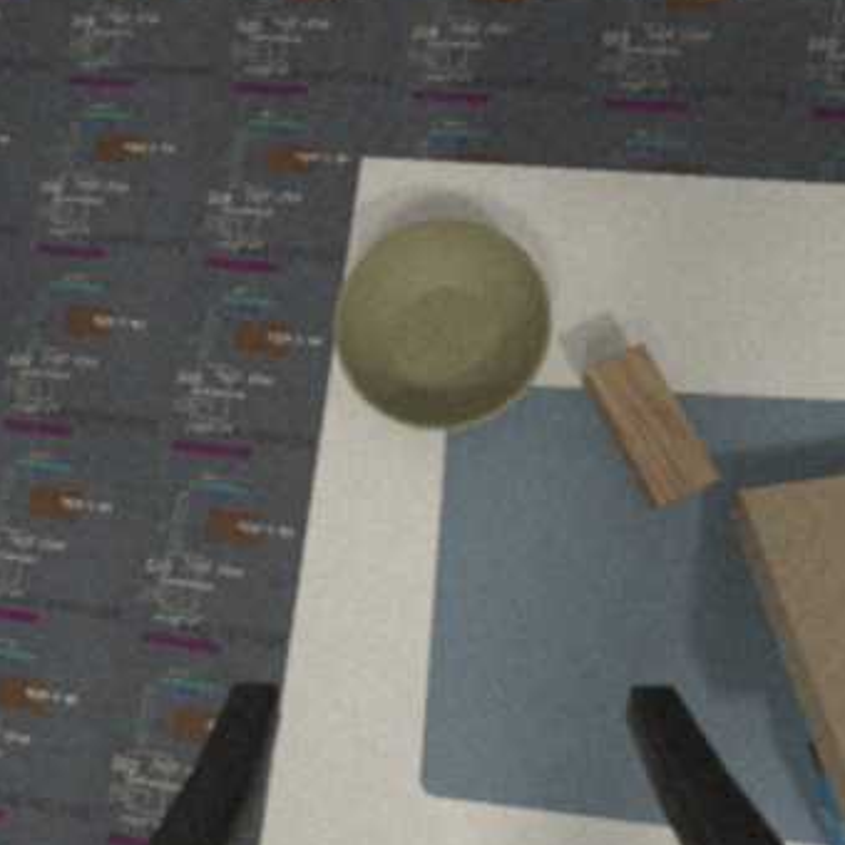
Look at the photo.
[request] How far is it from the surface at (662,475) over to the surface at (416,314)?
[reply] 17.4 cm
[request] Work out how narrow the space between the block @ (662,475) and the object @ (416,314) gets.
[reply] 2.4 cm
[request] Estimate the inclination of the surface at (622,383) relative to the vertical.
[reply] 90°
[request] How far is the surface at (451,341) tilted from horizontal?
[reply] 0°
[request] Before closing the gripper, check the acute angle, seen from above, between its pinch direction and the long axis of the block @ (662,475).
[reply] 63°
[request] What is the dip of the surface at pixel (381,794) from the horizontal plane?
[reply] 0°
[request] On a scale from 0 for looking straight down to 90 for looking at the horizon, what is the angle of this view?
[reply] 13°
